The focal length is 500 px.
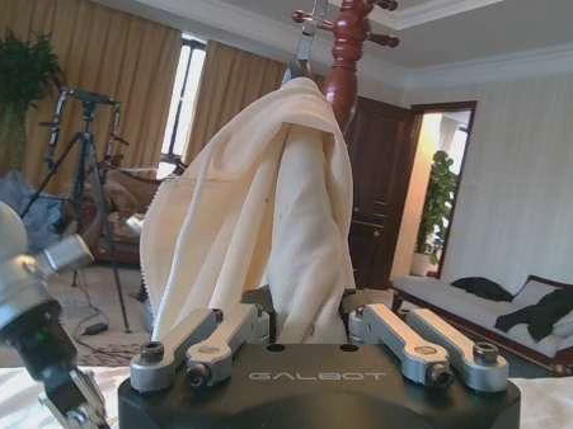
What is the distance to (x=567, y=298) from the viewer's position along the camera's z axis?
316.8 cm

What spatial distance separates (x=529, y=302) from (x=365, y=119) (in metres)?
2.463

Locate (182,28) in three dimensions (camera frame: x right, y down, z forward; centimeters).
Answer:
(-104.7, -187.5, 488.0)

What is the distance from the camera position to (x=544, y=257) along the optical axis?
393.8 centimetres

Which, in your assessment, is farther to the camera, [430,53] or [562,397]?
[430,53]

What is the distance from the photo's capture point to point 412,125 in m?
5.558

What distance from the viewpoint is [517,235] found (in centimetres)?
417.0

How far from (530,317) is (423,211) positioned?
294.2 cm

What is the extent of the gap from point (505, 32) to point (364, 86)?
68.13 inches

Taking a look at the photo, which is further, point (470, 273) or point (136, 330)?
point (470, 273)

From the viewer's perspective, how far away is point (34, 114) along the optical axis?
425.6cm

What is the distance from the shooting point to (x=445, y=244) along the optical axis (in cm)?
482.3

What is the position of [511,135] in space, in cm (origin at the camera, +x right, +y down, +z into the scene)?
(197.9, -70.1, 436.3)

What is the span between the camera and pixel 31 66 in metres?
4.009

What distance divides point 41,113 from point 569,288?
4.356m

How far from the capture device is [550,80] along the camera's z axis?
4.088 metres

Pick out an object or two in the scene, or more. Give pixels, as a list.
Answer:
- clothes [257,208]
